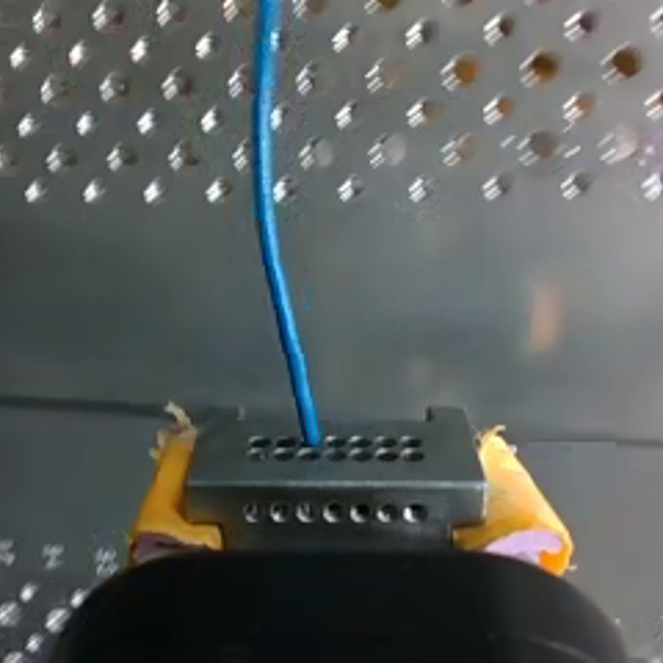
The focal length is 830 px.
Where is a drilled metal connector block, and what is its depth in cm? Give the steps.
Location: (379, 490)
Edges: (188, 489), (480, 476)
Span in pixels = √((480 − 188)² + (489 − 476)²) = 292 px
Physical span ≈ 3.9 cm
Distance from the camera = focal length × physical span ÷ span in pixels = 830 × 3.9 ÷ 292 = 11.1 cm
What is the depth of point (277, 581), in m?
0.080
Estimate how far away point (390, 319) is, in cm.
23.7
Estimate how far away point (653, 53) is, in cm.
20.6
